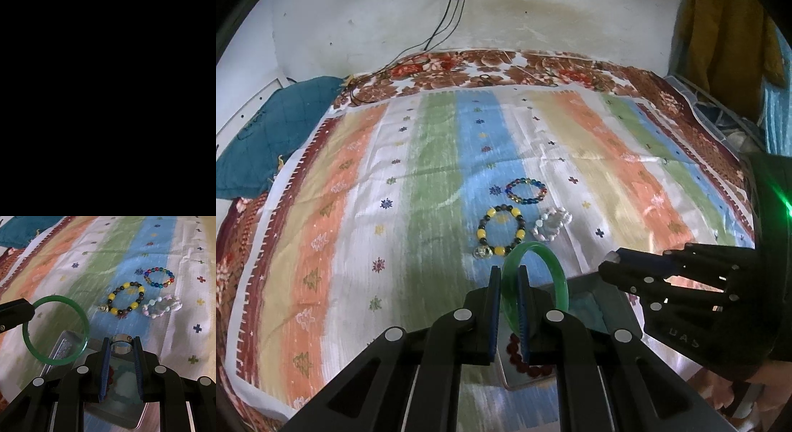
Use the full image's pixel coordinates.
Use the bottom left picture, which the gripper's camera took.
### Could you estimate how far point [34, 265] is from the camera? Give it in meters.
0.465m

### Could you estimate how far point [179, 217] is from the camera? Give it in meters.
0.381m

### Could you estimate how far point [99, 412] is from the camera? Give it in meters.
0.192m

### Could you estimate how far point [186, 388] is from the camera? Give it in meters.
0.066m

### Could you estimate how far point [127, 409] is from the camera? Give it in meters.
0.191m

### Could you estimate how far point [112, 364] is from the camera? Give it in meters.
0.231m

